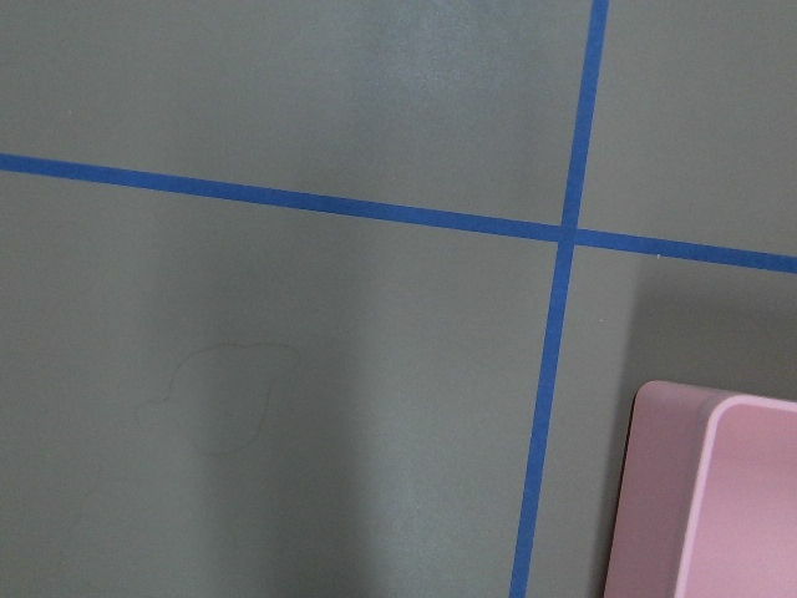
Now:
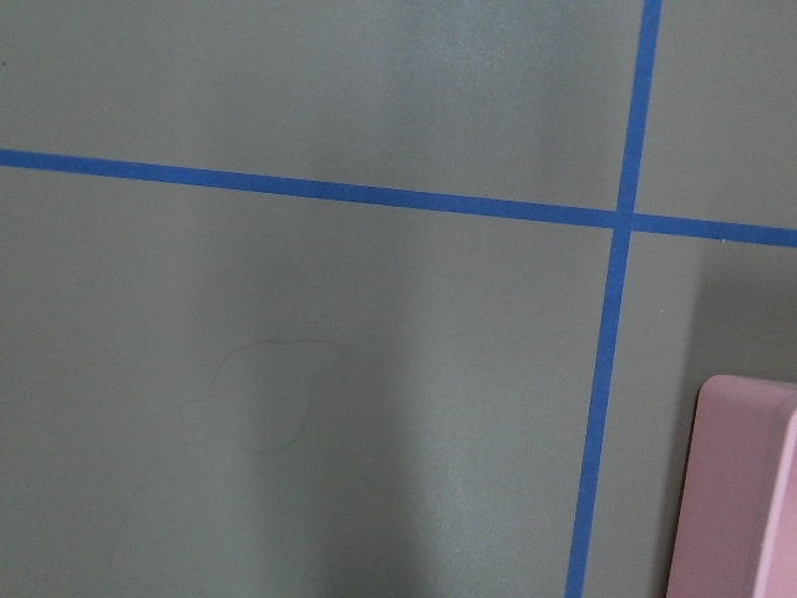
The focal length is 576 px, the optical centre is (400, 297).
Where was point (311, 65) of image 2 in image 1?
[275, 78]
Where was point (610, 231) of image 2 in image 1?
[555, 244]
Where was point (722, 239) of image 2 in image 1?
[657, 255]
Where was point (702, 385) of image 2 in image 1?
[638, 390]
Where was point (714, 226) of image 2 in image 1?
[650, 242]
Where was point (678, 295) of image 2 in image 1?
[616, 306]
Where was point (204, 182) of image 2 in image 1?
[166, 187]
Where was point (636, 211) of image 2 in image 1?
[580, 226]
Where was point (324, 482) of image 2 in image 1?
[278, 484]
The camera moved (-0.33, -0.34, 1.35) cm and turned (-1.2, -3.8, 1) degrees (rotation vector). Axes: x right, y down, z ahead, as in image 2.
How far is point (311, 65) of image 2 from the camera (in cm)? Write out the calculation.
Match in image 1: (275, 78)
Lens distortion: small
With the camera's turn undone = (275, 78) rotated by (1.2, 3.8, -1) degrees = (310, 69)
Disparity in y = 69 - 65 = 4 px, too small to triangulate
Depth by eye: about 33.9 cm
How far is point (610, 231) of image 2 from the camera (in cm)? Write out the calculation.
Match in image 1: (555, 244)
Lens distortion: small
With the camera's turn undone = (555, 244) rotated by (1.2, 3.8, -1) degrees = (596, 227)
Disparity in x = 596 - 610 = -14 px
Pixels from centre = 596 - 400 = 196 px
Depth = (focal length * move right - pixels from centre * move ahead) / disparity = (576 * (-0.33) - 196 * 1.35) / (-14) = (-190.08 - 264.6) / (-14) = -454.68 / (-14) = 32.5 cm
